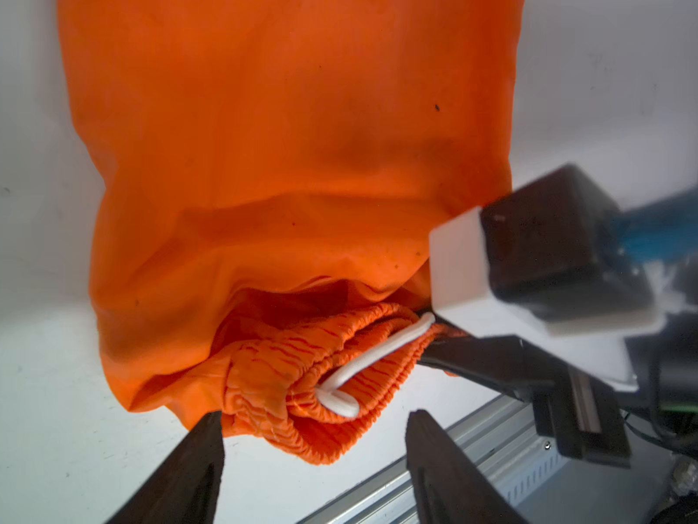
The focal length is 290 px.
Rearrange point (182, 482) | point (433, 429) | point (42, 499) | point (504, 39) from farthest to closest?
point (504, 39) → point (42, 499) → point (433, 429) → point (182, 482)

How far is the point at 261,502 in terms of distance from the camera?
0.199 m

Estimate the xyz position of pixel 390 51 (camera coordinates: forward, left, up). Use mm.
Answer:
(186, -25, 124)

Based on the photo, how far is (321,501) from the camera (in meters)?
0.225

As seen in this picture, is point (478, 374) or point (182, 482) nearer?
point (182, 482)

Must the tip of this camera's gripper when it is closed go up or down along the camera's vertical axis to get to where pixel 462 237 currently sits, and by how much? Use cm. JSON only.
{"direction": "up", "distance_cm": 5.7}

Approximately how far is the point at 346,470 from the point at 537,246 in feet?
0.726

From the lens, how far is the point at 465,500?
0.064 metres

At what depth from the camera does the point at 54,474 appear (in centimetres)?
13.7

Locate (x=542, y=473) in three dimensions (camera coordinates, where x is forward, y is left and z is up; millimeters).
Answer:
(374, -227, -233)

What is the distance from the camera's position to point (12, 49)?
0.106m

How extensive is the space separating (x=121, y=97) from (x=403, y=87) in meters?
0.160

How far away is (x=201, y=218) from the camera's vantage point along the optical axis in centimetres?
14.4

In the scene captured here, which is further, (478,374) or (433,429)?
(478,374)

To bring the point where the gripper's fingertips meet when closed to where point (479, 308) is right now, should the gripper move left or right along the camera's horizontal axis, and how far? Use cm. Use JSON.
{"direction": "right", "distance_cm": 5.0}

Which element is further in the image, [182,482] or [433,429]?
[433,429]

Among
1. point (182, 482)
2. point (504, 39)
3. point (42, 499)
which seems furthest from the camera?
point (504, 39)

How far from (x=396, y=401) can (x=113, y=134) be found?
25.0 cm

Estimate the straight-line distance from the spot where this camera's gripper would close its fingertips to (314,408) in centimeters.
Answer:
4.4

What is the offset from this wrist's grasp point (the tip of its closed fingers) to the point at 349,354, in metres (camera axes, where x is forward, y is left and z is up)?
(0.060, -0.009, 0.004)

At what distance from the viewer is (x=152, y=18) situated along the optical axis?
0.119 m

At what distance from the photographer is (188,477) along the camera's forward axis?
67mm

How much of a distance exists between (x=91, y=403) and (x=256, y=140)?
0.155m

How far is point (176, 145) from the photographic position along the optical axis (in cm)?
13.3

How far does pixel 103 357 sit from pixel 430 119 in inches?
9.18

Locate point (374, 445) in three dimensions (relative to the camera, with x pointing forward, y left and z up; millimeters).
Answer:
(242, -20, -139)

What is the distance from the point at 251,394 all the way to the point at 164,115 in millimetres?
127
